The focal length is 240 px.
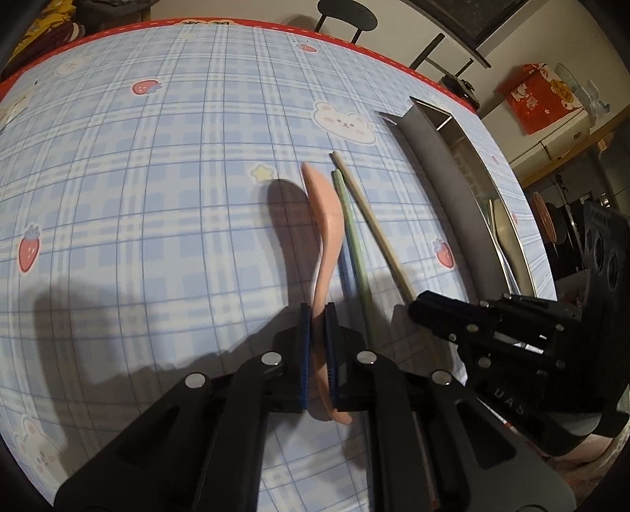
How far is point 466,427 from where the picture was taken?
0.05 meters

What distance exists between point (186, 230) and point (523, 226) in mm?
545

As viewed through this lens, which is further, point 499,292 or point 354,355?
point 499,292

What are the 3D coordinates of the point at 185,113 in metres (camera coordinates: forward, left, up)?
(0.143, 0.099, 0.106)

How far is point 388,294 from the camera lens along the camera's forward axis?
15.9 cm

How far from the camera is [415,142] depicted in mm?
233

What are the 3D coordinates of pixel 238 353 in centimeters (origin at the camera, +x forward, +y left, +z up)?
(11.0, 3.8, -5.0)

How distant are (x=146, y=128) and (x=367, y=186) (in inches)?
6.97

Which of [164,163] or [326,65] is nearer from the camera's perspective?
[164,163]

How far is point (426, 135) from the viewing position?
0.21 metres

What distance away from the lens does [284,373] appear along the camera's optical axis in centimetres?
7.6

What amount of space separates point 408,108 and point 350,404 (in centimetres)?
35.9

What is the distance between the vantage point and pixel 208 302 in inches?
4.46

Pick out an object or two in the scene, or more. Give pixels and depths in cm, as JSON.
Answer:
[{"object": "pink spoon", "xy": [325, 220], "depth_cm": 12.1}]

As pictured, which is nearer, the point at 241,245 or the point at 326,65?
the point at 241,245

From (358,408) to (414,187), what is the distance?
20.3 cm

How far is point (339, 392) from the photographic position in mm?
68

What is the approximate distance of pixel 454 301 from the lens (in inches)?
5.58
